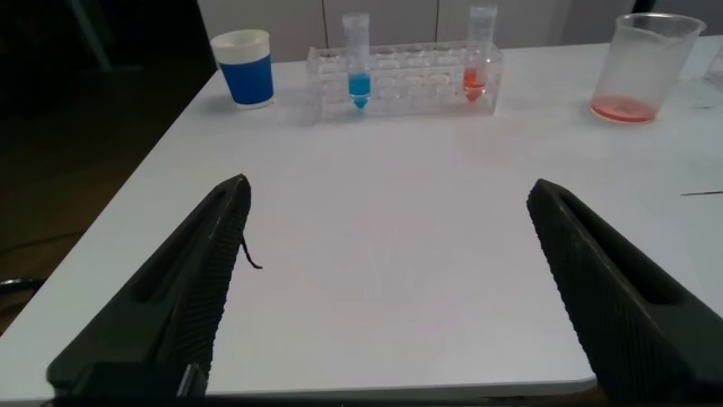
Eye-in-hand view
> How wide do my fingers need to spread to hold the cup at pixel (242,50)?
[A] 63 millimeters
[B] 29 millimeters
[A] 63 millimeters
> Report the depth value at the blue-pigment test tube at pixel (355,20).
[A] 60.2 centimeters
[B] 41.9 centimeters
[B] 41.9 centimeters
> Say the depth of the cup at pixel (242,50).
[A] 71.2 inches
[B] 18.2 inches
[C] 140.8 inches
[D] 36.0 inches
[B] 18.2 inches
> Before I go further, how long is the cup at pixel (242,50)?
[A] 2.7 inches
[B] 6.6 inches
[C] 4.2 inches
[C] 4.2 inches
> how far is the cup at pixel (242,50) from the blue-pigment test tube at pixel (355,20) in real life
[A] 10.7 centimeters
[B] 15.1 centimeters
[B] 15.1 centimeters
